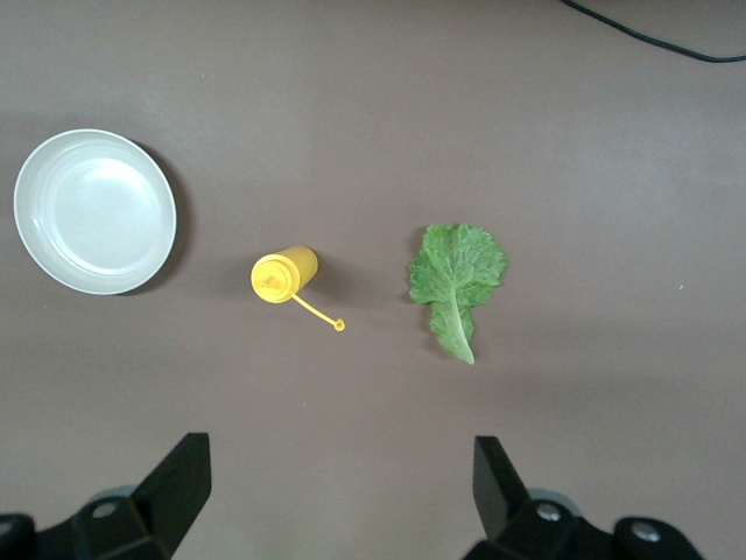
If the wrist rolled 180 degrees so the camera is upside down, would the green lettuce leaf show up to the right or left of the yellow squeeze bottle near (x=281, y=273)?
Answer:
Left
If the photo were rotated 180 degrees, which side of the yellow squeeze bottle near (x=281, y=273) would the green lettuce leaf be on, right or left?
Answer:
Left
